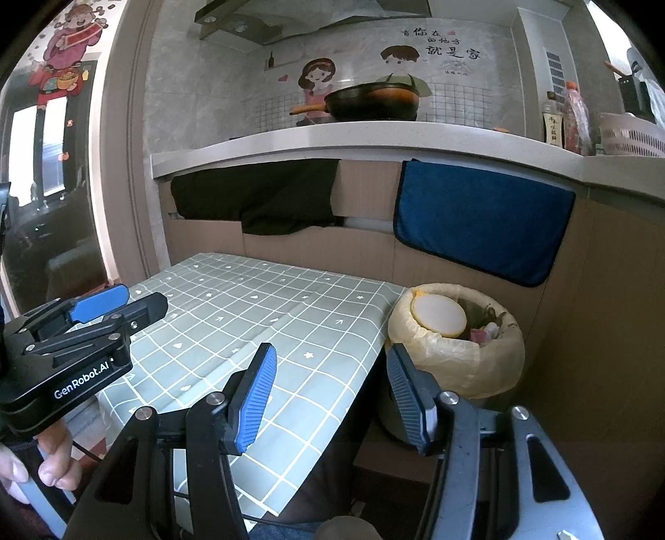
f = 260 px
(1) From this vantage point, how far off is the round white lid near <438, 315>?
Solution: 411 mm, roughly.
(2) What's the depth to point <341, 132>?
Solution: The depth is 465 mm.
(3) What's the camera depth reading for point <261, 180>?
Solution: It's roughly 603 mm from the lens.
(4) Which of these is closer to the viewer: point <263, 206> or point <533, 202>?
Solution: It's point <533, 202>.
(5) Give the 3D distance separating point <233, 312> and the round white lid near <438, 315>.
Solution: Approximately 368 mm.
(6) Depth of point <231, 329> from the viewer?
Solution: I'd estimate 403 mm.
(7) Please verify whether the lens is less than 300 mm from point <233, 312>. Return a boolean.
Solution: false
